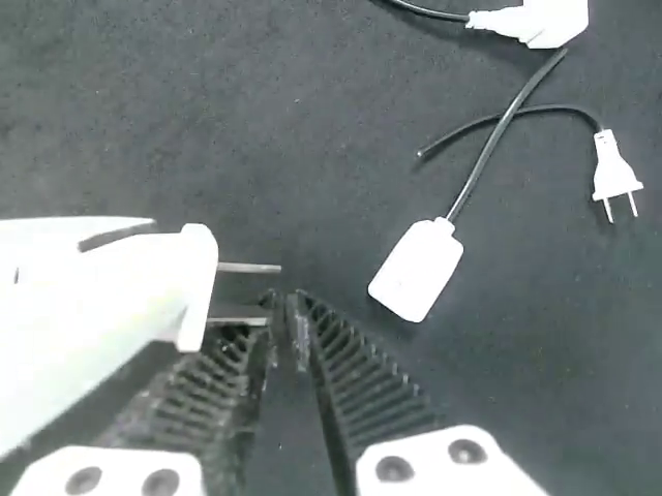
**What distance separates the surface at column 166, row 62 from the surface at column 430, row 32?**
146 millimeters.

**quick q: the surface at column 85, row 380 under 40 millimeters from the cam? Answer yes or no.**
No.

**How far is the surface at column 607, row 228 from where the picture was taken?**
285 millimeters.

**How far off is the surface at column 430, row 32 from whoever took this picture?**
268 millimeters.

**Would the surface at column 289, row 237 be more than 600 millimeters from the camera in this shot? Answer yes or no.**
No.

**Tell me how far it is between the surface at column 246, row 257 and the surface at column 85, row 380.**
186 millimeters.

**What's the depth of the surface at column 246, row 257 in this frame?**
251 millimeters.

**Say the depth of the surface at column 510, row 130.**
275 millimeters.

